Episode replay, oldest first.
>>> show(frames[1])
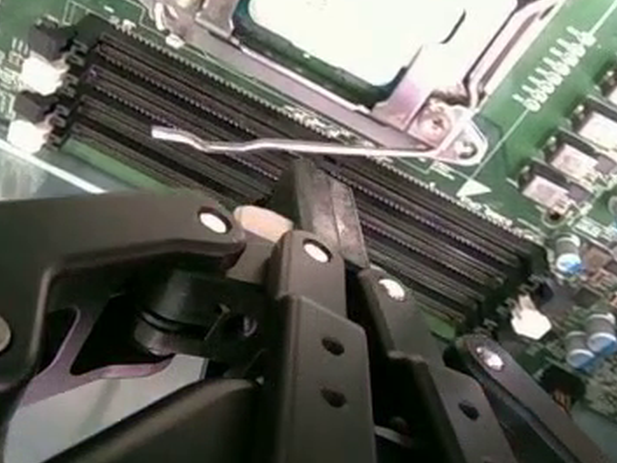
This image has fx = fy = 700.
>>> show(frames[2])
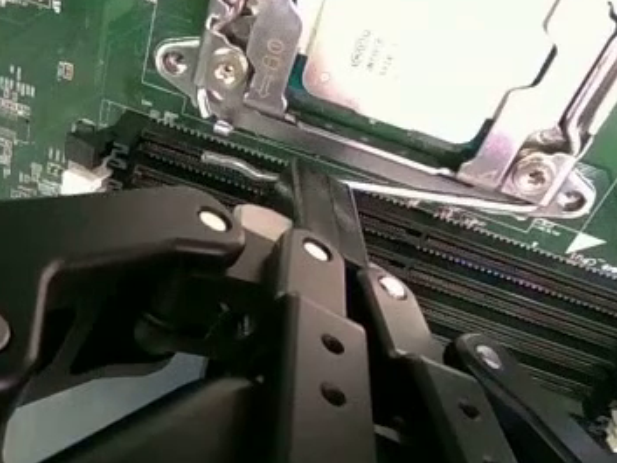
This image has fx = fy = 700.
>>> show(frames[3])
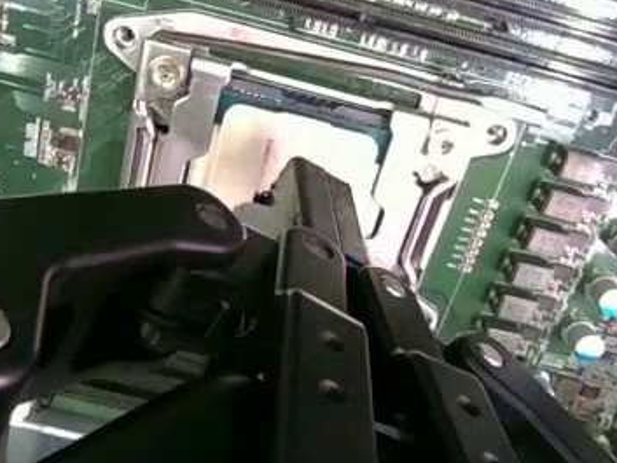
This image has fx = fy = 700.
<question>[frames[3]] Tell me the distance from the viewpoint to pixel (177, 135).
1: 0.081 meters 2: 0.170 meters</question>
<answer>2: 0.170 meters</answer>
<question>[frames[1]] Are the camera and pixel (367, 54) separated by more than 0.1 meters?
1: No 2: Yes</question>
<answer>2: Yes</answer>
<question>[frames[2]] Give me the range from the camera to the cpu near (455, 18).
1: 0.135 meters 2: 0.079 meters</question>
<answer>1: 0.135 meters</answer>
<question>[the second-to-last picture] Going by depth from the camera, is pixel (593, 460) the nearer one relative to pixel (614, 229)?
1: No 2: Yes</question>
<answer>2: Yes</answer>
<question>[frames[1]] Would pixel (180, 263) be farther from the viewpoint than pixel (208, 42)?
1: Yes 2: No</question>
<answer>2: No</answer>
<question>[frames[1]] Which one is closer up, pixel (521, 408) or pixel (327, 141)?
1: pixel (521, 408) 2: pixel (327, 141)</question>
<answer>1: pixel (521, 408)</answer>
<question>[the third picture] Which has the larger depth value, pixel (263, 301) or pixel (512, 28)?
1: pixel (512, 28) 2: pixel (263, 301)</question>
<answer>1: pixel (512, 28)</answer>
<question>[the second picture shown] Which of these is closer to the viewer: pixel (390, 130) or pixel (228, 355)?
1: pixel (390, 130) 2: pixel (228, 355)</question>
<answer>2: pixel (228, 355)</answer>
